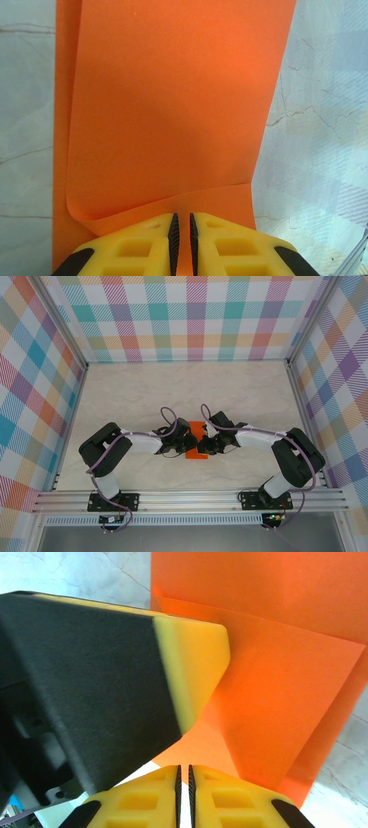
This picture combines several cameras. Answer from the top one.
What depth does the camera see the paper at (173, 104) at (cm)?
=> It's about 8.0 cm away.
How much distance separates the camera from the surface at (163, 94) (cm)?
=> It's roughly 7.7 cm from the lens.
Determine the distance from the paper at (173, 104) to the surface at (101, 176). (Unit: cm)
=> It comes to 3.4 cm.
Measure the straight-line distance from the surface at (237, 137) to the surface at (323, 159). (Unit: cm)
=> They're about 13.5 cm apart.
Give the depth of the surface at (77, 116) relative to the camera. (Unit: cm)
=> Estimated at 6.1 cm.
